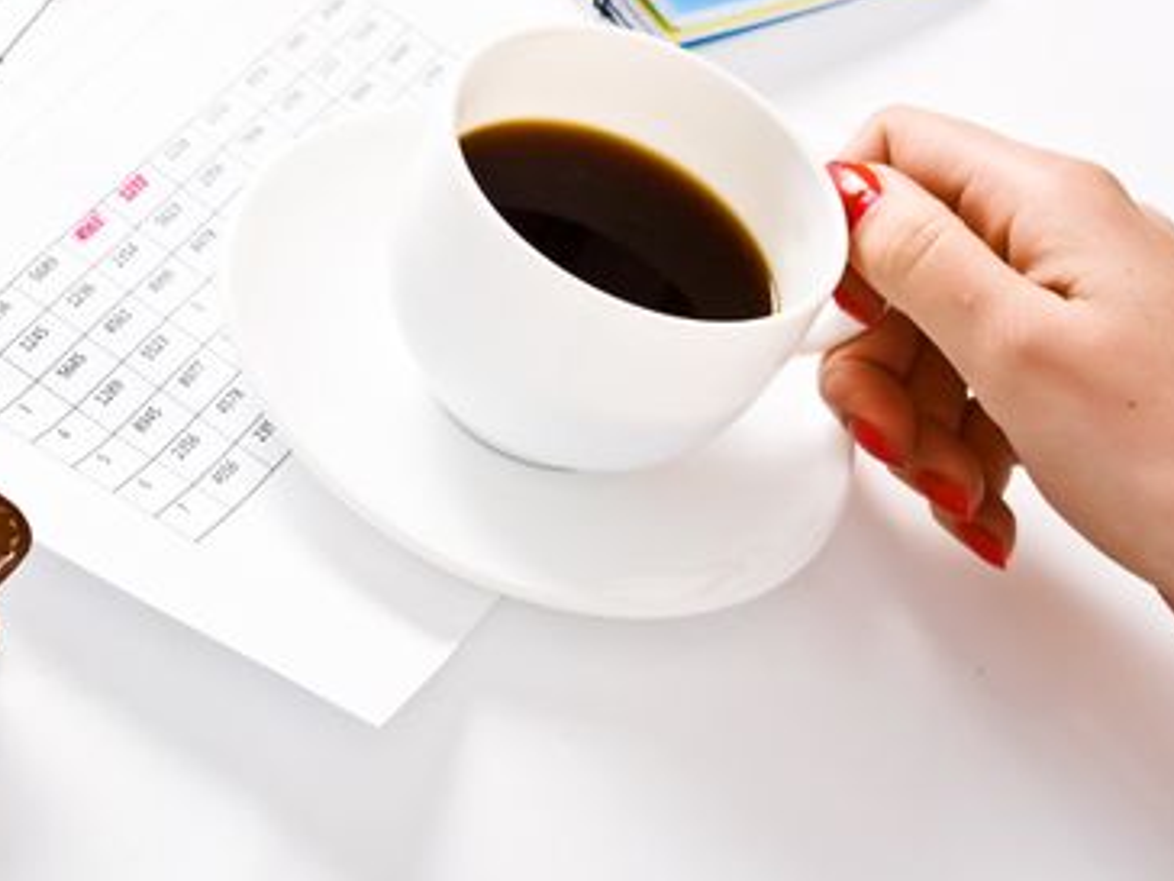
Question: What gripper opening do I need for the white coffee cup?
Answer: 9.2 centimeters.

Question: Any idea how far the white coffee cup at pixel (572, 327) is from the white saucer at pixel (462, 479)?
Answer: 6.1 centimeters.

Question: Tell me the distance from the viewpoint to the white saucer.
Answer: 57.3 centimeters.

Question: Estimate the physical length of the white saucer from the picture.
Answer: 14.2 centimeters.

